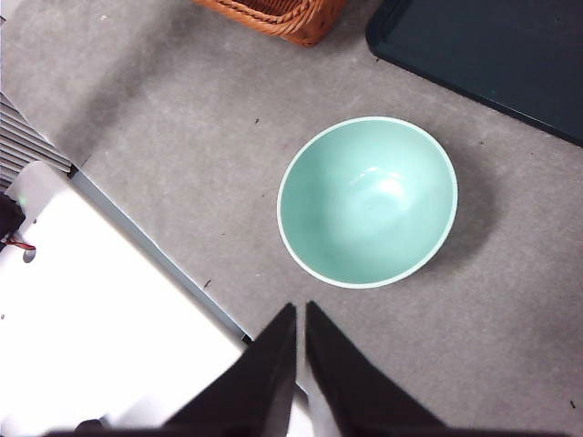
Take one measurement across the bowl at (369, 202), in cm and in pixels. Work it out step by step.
Physical span ≈ 11.3 cm
Edge pixels: (277, 203), (456, 203)
Span in pixels = 456 - 277 = 179 px
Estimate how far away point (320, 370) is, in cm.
8.8
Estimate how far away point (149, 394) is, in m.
0.346
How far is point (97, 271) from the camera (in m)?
0.406
